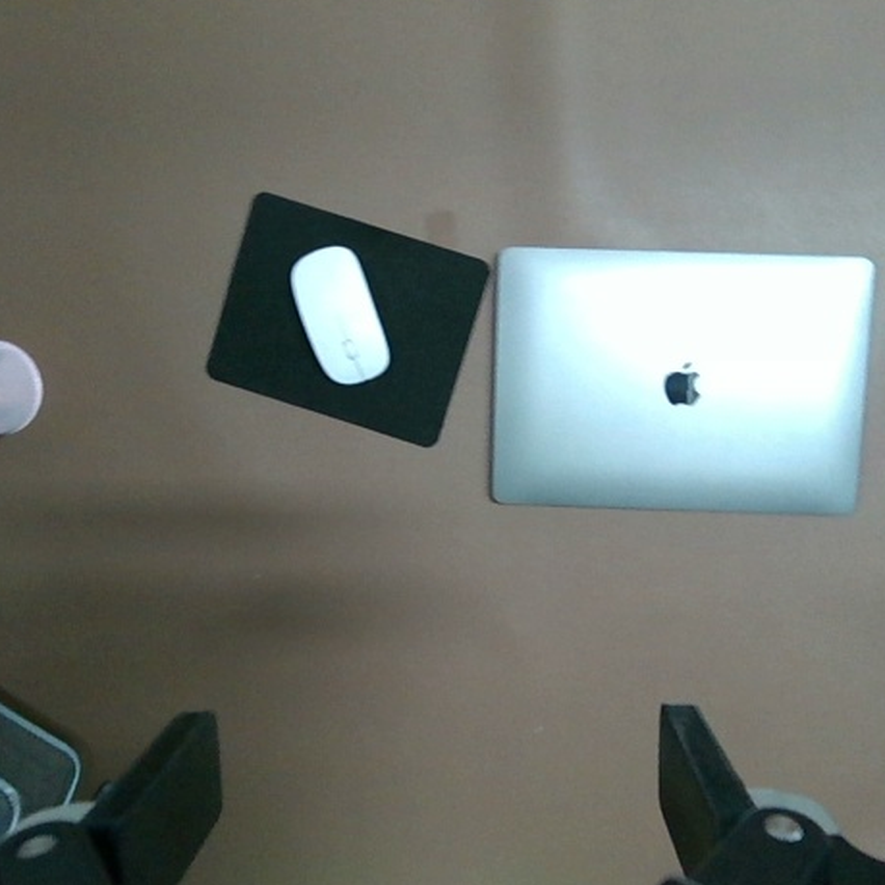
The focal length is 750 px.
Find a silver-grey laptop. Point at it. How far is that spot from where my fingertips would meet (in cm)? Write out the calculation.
Where the fingertips would meet: pixel (443, 724), depth ≈ 16.4 cm
Silver-grey laptop: pixel (666, 380), depth ≈ 61.4 cm
Ahead = object depth - fingertip depth = 61.4 - 16.4 = 45.0 cm
Right of the fingertips ≈ 15.5 cm
Down from the fingertips ≈ -11.3 cm
Total distance = √(ahead² + right² + down²) = √(45.0² + 15.5² + (-11.3)²) = 48.9 cm
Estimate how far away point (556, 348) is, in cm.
61.5
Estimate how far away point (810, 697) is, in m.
0.64
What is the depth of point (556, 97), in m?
0.60
